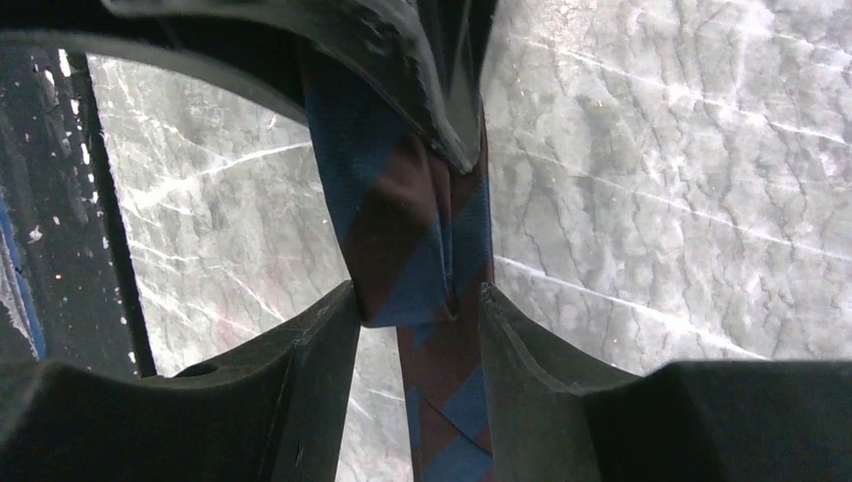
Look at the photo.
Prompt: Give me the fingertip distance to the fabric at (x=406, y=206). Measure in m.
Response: 0.04

